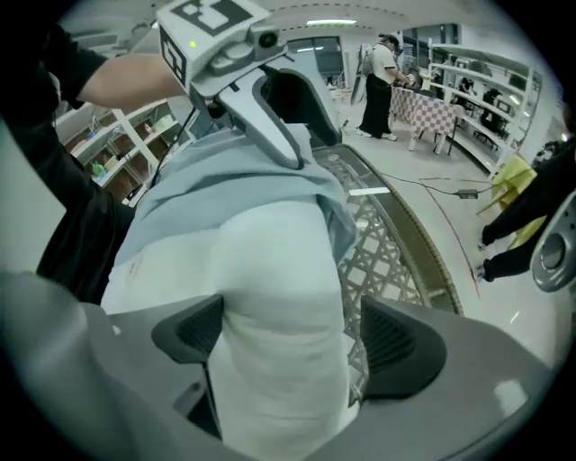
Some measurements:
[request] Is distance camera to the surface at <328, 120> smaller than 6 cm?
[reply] Nope
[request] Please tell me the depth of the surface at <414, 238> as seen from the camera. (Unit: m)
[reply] 0.186 m
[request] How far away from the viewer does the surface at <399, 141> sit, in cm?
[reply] 148.2 cm
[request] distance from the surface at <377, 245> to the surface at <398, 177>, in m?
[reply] 1.457 m
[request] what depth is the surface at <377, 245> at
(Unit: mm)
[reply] 205 mm
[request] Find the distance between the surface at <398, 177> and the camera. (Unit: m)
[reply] 1.117 m
